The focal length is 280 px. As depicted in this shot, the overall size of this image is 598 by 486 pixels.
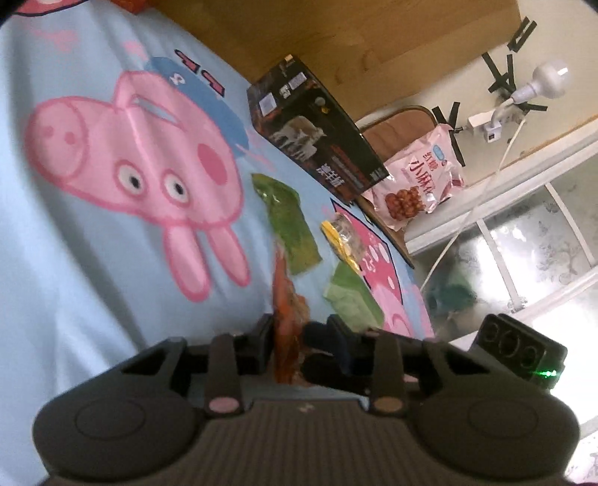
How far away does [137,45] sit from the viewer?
154mm

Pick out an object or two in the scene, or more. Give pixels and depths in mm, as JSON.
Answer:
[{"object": "blue cartoon-pig bedspread", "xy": [93, 243], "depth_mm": 90}, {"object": "thin orange strip", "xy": [286, 318], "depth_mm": 149}]

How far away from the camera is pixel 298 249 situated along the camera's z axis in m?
0.223

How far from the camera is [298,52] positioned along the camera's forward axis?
0.358m

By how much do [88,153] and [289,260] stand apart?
0.506ft

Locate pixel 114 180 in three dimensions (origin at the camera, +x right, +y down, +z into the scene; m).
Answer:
(-0.094, -0.038, 0.109)

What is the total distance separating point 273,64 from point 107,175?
0.380 m

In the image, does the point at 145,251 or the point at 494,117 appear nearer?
the point at 145,251

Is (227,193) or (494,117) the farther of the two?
(494,117)

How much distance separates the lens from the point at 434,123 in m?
0.497

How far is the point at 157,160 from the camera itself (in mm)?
139

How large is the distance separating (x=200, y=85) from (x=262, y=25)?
0.658 ft

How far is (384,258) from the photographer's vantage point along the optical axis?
46.2 centimetres

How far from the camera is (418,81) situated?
40.3 cm

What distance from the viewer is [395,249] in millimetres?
591

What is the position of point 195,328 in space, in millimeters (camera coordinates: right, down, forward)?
(-51, 33, 119)

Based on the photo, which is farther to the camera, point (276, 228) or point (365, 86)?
point (365, 86)

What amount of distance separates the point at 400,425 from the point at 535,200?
2.948 feet
